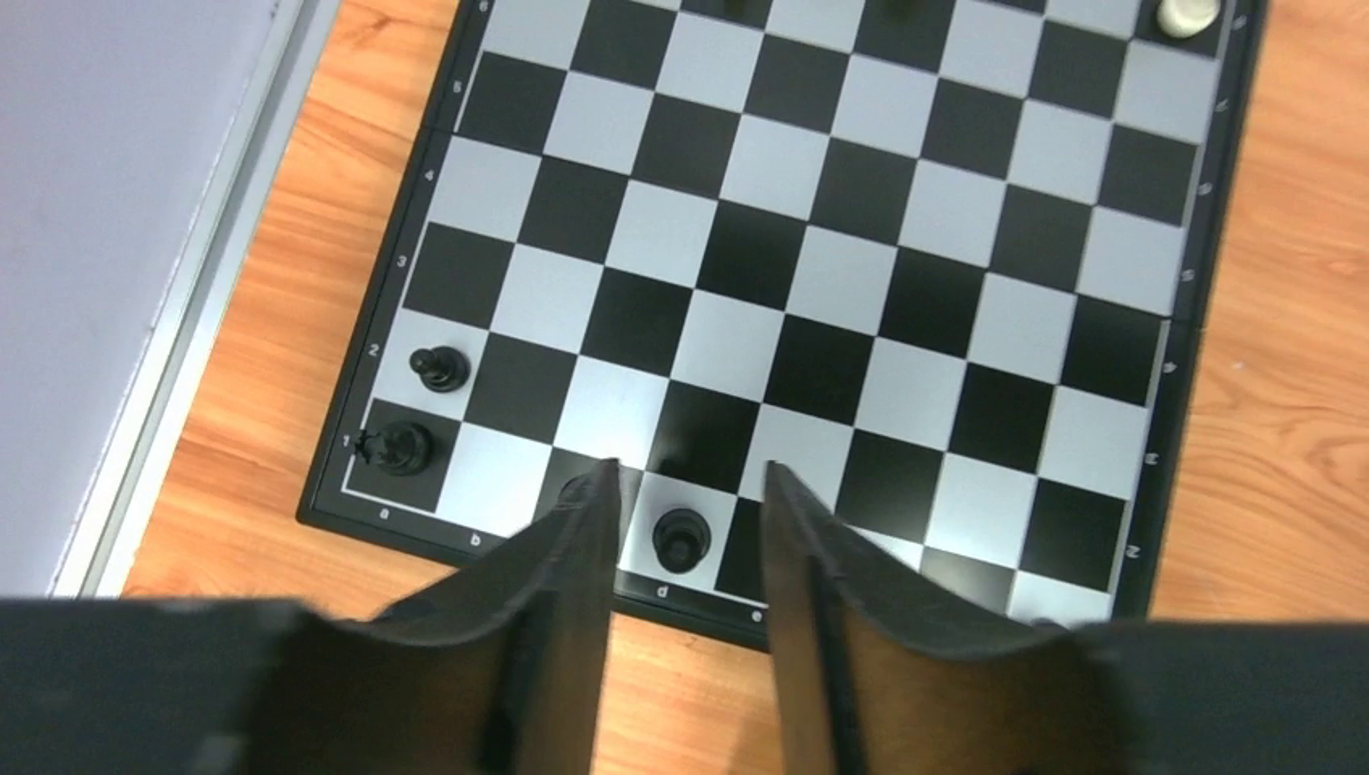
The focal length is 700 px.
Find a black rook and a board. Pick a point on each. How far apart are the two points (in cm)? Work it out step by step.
Black rook: pixel (402, 446), depth: about 22.4 cm
Board: pixel (808, 275), depth: about 23.7 cm
Difference across the image: about 14.4 cm
Depth difference = 23.7 - 22.4 = 1.3 cm
Straight-line distance = sqrt(difference across the image^2 + depth difference^2) = sqrt(14.4^2 + 1.3^2) = 14.5 cm
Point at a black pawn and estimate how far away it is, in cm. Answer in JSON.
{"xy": [436, 367], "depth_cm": 21.8}
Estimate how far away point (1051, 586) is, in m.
0.23
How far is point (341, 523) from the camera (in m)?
0.23
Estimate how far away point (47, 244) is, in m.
0.24
